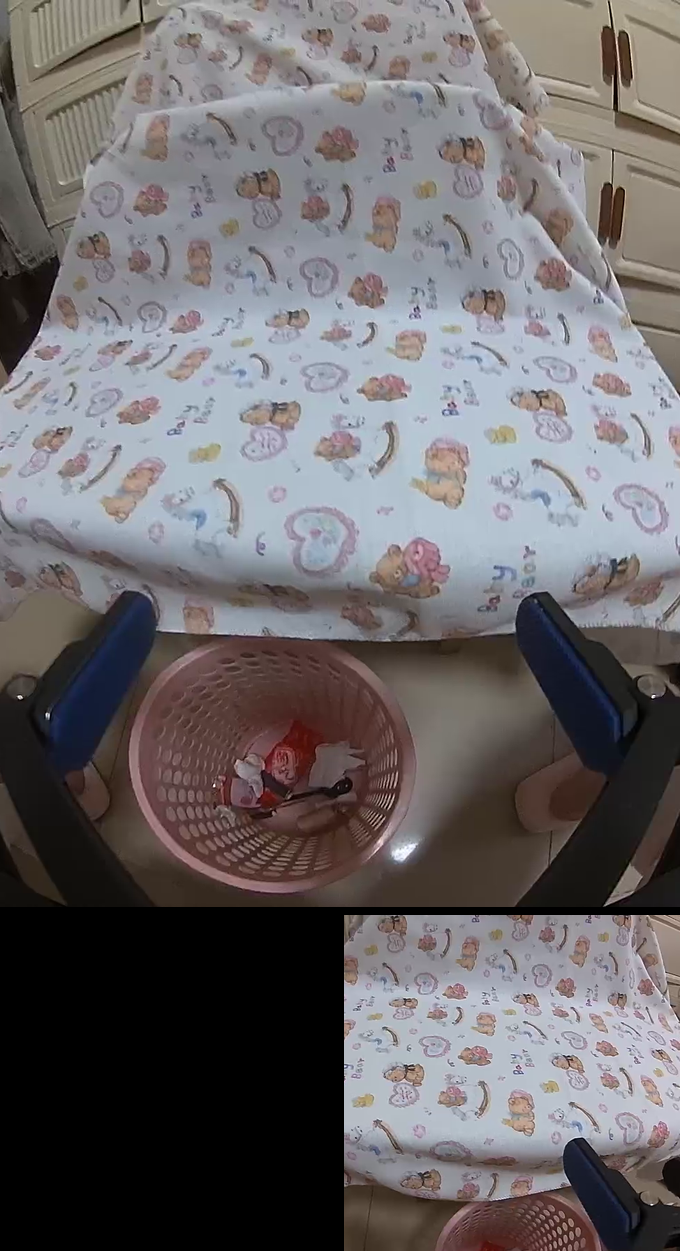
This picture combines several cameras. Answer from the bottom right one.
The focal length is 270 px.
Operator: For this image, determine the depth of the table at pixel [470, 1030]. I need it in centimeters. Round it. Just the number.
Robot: 30
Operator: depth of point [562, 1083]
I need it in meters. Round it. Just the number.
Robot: 0.26
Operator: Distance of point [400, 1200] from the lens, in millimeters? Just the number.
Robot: 529
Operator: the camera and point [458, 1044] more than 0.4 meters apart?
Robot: nope
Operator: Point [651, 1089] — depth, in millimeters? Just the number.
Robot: 289
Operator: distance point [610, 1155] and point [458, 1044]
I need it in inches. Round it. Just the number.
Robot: 8
